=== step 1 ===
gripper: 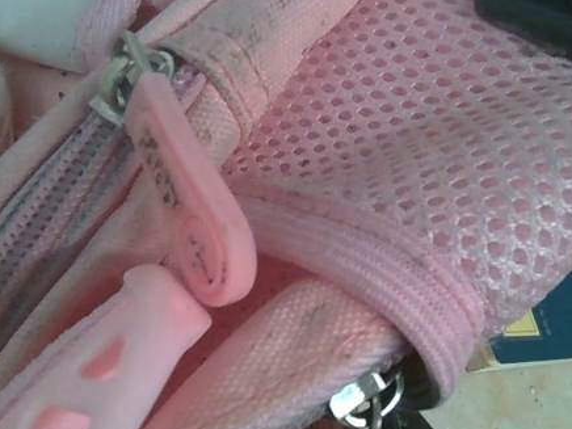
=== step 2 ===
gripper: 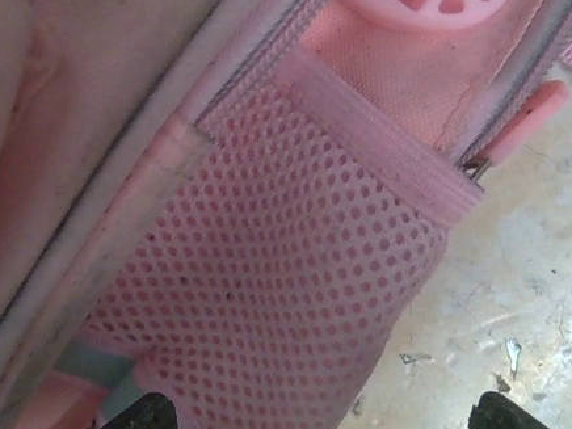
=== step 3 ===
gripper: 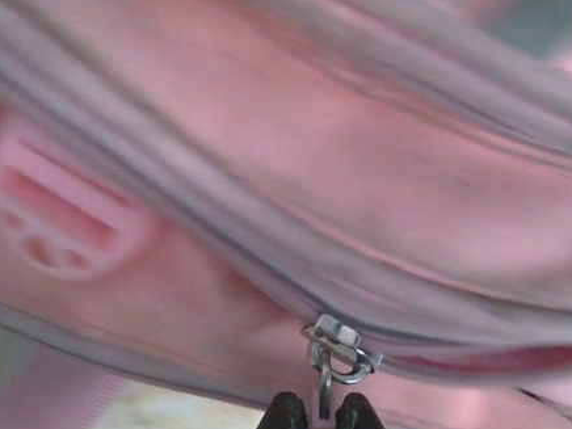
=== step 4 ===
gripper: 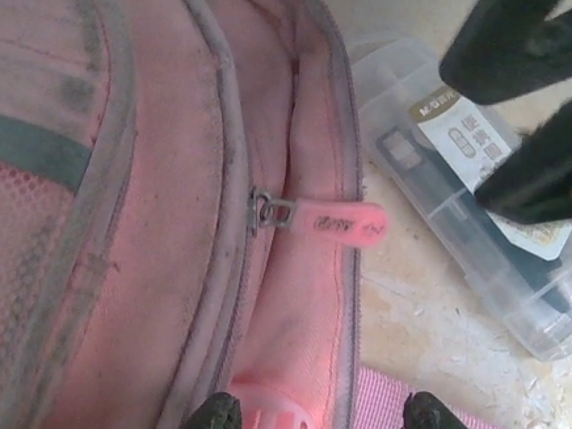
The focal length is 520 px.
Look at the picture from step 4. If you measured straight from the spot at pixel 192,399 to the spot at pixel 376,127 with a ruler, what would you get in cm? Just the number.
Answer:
13.1
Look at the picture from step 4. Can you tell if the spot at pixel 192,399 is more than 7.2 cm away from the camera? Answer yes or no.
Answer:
yes
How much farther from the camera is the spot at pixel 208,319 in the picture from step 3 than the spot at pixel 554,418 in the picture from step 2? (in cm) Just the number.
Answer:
5.2
